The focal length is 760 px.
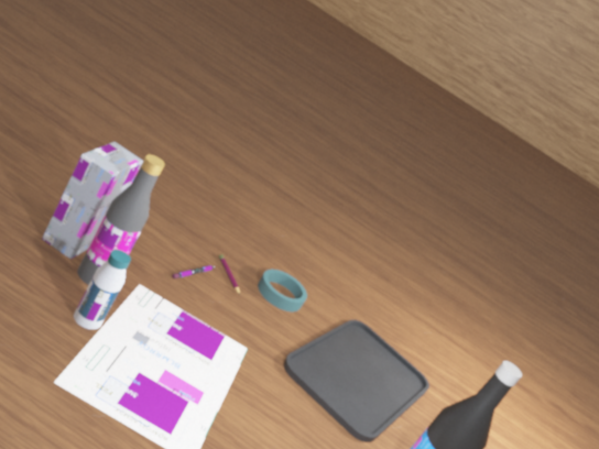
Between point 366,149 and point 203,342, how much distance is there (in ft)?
4.790

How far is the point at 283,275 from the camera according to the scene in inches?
59.67

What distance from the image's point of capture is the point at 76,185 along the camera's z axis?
1.201 m

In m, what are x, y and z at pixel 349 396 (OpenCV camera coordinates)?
(0.086, 0.297, 1.324)

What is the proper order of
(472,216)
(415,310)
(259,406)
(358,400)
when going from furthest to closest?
(472,216)
(415,310)
(358,400)
(259,406)

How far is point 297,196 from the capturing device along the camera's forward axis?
1939mm

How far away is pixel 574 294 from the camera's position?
8.014ft

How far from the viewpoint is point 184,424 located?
1071 millimetres

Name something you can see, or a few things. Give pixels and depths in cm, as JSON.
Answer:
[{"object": "bottle", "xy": [122, 219], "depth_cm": 116.2}]

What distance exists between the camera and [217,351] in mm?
1243

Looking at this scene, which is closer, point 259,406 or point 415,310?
point 259,406

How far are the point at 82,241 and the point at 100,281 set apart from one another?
0.169 m

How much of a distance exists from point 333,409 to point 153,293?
35.4 cm

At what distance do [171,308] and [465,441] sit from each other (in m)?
0.521

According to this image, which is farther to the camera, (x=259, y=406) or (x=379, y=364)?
(x=379, y=364)

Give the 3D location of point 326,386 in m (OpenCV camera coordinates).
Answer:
(0.046, 0.277, 1.313)

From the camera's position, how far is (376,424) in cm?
129.8

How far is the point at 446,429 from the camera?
1042mm
